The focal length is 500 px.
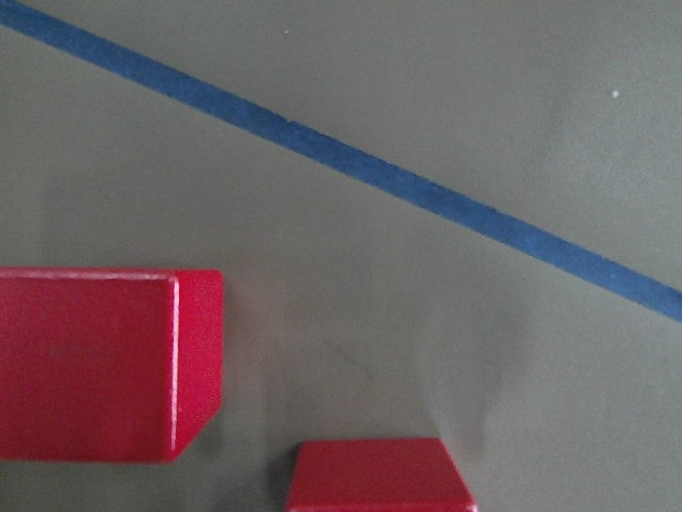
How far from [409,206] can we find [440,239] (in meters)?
0.016

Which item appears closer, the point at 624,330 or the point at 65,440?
the point at 65,440

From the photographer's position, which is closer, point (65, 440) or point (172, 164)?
point (65, 440)

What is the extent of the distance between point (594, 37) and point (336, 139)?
0.099 meters

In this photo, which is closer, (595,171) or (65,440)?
(65,440)

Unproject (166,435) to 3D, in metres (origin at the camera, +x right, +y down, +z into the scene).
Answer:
(-0.045, 0.046, 0.128)

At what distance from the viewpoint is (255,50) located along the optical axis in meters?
0.177

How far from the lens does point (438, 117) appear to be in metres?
0.177

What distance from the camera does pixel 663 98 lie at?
0.176m

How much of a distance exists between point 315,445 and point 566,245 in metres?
0.113

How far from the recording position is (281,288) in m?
0.177

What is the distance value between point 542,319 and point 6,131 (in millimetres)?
204

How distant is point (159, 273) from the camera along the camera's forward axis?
0.430 ft

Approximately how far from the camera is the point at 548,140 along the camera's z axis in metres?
0.176

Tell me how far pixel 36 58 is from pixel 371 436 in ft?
0.596

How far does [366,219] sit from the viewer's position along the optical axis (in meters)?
0.177

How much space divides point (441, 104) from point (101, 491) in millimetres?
184

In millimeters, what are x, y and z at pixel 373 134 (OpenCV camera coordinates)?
(11, -44, 177)

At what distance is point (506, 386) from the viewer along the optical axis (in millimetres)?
176

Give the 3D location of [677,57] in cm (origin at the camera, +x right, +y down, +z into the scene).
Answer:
(12.0, -7.2, 17.6)

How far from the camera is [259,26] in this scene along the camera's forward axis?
17.8cm
